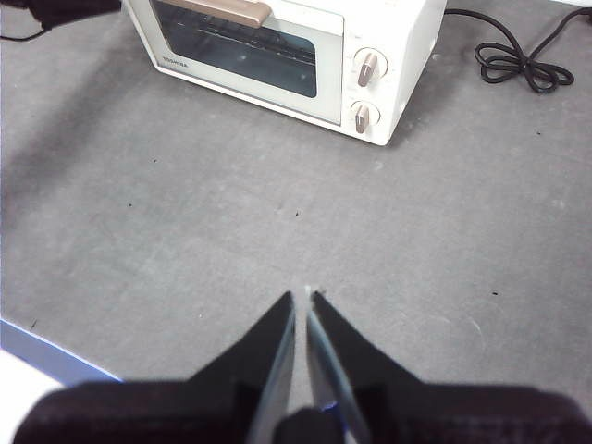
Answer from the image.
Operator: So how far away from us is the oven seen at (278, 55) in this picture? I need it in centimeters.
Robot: 49.4cm.
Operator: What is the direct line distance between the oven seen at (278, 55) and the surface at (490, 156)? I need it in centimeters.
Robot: 30.6cm.
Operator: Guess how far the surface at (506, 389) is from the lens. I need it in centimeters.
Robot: 5.6cm.
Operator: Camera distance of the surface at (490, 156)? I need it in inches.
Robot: 21.9in.
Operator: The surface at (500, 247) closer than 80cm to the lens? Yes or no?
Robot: Yes.
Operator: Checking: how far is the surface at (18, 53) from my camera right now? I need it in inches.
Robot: 27.1in.
